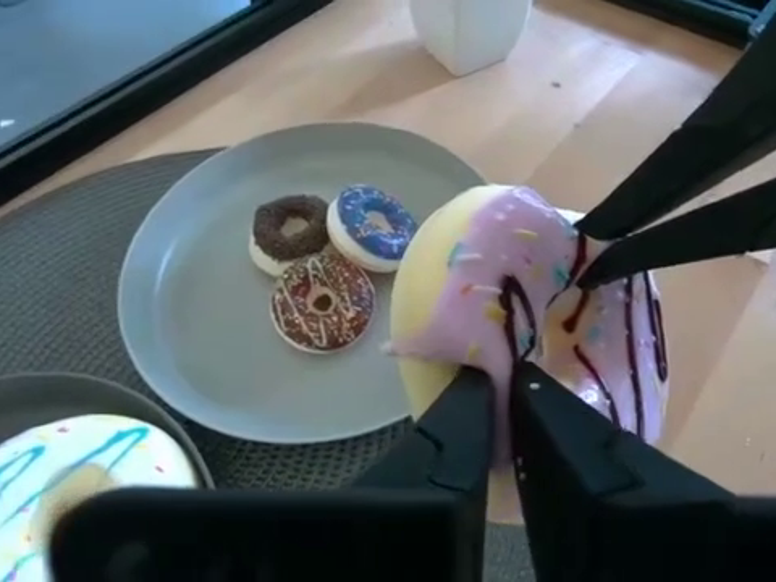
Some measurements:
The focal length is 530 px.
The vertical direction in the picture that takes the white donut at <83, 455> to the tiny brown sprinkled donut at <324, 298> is up.
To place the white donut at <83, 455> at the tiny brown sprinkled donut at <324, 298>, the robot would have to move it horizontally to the right in the image.
